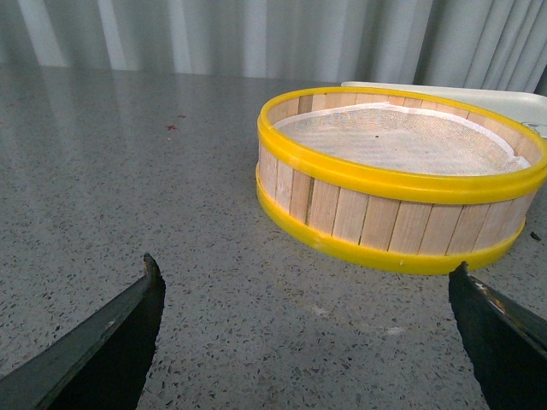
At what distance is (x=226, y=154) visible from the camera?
364mm

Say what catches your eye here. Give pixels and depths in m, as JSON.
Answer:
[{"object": "yellow-rimmed wooden steamer basket", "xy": [397, 175], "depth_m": 0.185}]

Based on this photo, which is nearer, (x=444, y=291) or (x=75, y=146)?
(x=444, y=291)

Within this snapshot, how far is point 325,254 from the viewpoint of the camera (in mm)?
229

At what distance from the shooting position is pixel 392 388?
0.490 feet

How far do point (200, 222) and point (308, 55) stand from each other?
589mm

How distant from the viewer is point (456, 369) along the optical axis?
0.158m

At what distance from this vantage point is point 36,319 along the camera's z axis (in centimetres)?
17.3

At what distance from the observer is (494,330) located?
81mm

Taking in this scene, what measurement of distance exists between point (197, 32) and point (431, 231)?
25.68 inches

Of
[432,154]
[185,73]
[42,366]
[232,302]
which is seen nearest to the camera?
[42,366]

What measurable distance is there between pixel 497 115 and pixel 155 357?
33.0 cm

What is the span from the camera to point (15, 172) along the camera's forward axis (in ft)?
1.014

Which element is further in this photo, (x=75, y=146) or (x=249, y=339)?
(x=75, y=146)

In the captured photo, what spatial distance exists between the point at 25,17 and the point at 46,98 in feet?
0.964

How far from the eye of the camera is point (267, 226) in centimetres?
25.3

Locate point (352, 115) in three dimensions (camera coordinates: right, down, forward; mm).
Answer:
(87, -103, 372)

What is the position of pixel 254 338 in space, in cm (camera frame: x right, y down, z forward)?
(-0.9, 6.4, 16.9)
